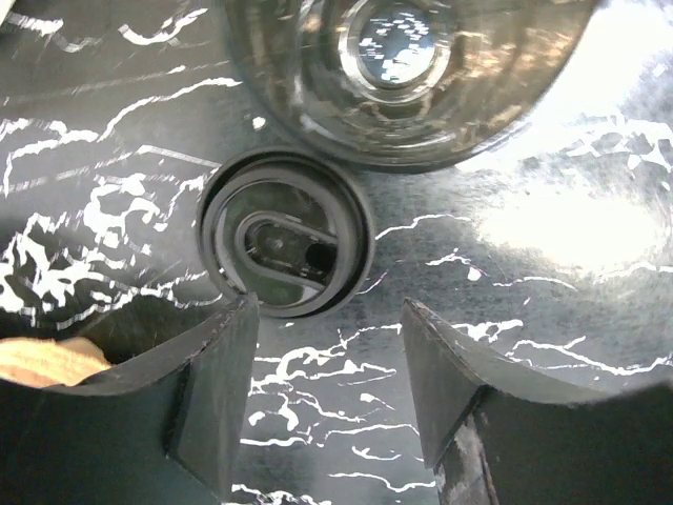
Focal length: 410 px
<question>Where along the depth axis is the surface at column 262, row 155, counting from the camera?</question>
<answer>~196 millimeters</answer>
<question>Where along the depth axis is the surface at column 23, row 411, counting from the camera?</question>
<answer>~42 millimeters</answer>
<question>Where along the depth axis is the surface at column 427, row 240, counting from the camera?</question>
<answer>~199 millimeters</answer>
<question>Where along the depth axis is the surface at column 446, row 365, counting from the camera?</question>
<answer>~97 millimeters</answer>
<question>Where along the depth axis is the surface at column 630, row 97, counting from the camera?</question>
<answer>~170 millimeters</answer>
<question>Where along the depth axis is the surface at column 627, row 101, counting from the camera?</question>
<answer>~171 millimeters</answer>
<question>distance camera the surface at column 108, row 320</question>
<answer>~234 millimeters</answer>
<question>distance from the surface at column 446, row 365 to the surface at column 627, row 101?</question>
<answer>~152 millimeters</answer>
